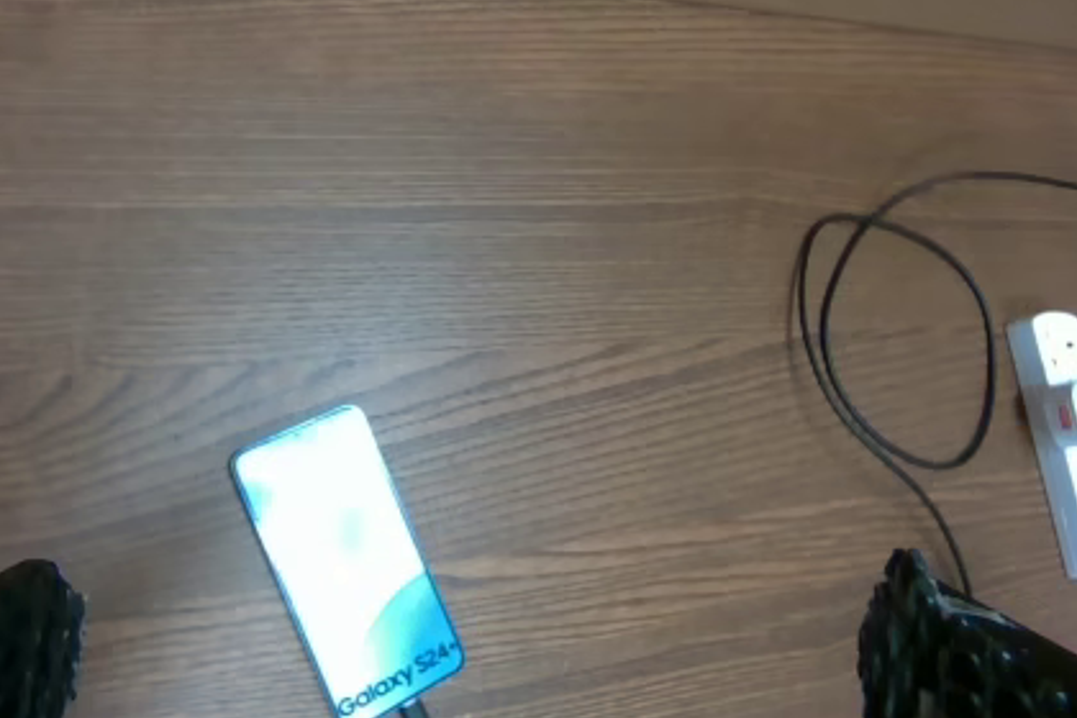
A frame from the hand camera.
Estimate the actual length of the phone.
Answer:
15.9 centimeters.
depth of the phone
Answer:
45.0 centimeters.
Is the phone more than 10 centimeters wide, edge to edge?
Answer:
No.
